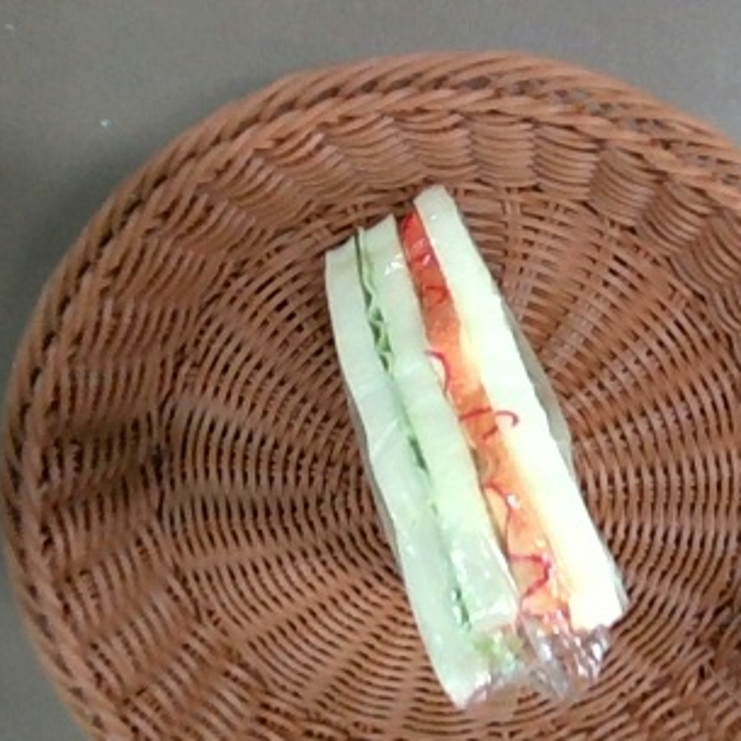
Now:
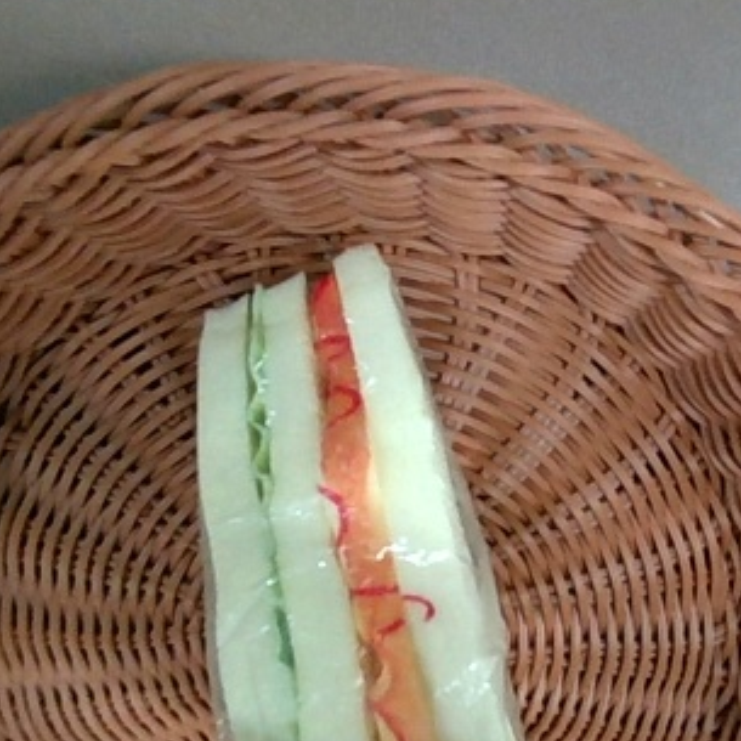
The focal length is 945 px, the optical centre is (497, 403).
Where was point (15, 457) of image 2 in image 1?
[195, 387]
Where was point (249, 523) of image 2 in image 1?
[380, 384]
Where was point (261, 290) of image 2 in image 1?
[363, 231]
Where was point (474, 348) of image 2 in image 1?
[524, 257]
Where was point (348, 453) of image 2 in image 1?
[444, 325]
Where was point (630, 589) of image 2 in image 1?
[667, 431]
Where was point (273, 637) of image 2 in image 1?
[409, 452]
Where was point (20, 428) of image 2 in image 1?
[196, 364]
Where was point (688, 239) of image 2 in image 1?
[667, 144]
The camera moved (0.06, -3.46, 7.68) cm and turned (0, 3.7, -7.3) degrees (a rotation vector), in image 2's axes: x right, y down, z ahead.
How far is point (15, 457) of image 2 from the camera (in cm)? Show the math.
In image 1: (195, 387)
Lens distortion: small
Without the rotation = (195, 387) rotated by (0, -3.7, 7.3) degrees = (131, 344)
Parallax in x = 131 - 15 = 116 px
Pixels from centre = 131 - 497 = -366 px
Depth = (focal length * move right - pixels from centre * move ahead) / parallax = (945 * 0.06 - (-366) * 7.68) / 116 = (56.7 - (-2810.88)) / 116 = 2867.58 / 116 = 24.7 cm
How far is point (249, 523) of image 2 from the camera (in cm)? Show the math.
In image 1: (380, 384)
Lens distortion: small
Without the rotation = (380, 384) rotated by (0, -3.7, 7.3) degrees = (321, 365)
Parallax in y = 365 - 523 = -158 px
Pixels from centre = 365 - 403 = -38 px
Depth = (focal length * move down - pixels from centre * move ahead) / parallax = (945 * (-3.46) - (-38) * 7.68) / (-158) = (-3269.7 - (-291.84)) / (-158) = -2977.86 / (-158) = 18.8 cm
